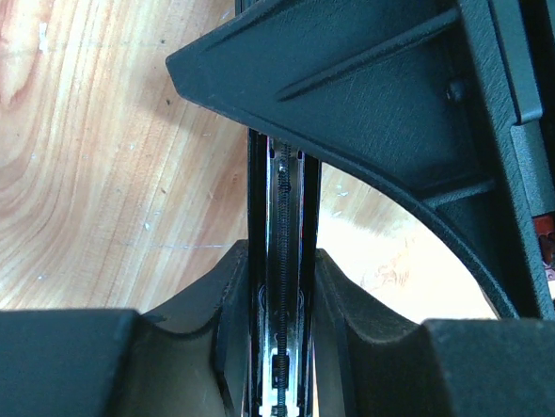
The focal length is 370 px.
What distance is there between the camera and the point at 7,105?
0.135m

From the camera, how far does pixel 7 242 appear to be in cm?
15.0

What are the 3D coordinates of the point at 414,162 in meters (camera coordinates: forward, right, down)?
(0.091, 0.034, -0.011)

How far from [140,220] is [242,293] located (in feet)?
0.286

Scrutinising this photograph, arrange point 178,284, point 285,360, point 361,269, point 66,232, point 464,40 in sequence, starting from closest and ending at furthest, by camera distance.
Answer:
point 464,40 → point 285,360 → point 66,232 → point 178,284 → point 361,269

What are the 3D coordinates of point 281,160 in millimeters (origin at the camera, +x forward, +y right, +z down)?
(114, 1, -15)

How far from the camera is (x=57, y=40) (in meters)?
0.132

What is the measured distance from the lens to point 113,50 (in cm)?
13.8

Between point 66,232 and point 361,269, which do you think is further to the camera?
point 361,269

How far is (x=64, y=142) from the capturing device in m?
0.144

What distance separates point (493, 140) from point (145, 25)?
126 millimetres

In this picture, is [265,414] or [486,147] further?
[265,414]

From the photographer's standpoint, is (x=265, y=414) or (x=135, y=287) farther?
(x=135, y=287)

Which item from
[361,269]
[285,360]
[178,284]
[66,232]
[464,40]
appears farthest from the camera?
[361,269]

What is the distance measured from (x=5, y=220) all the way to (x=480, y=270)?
6.68 inches

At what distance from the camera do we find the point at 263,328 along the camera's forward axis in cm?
12.9

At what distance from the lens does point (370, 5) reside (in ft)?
0.283

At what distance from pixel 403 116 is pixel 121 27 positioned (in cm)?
11.0

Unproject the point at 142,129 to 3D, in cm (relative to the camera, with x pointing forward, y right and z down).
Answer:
(15.0, -5.5, -3.2)

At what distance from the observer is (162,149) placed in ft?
0.508

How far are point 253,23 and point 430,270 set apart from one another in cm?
17.8

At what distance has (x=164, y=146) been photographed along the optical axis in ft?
0.507
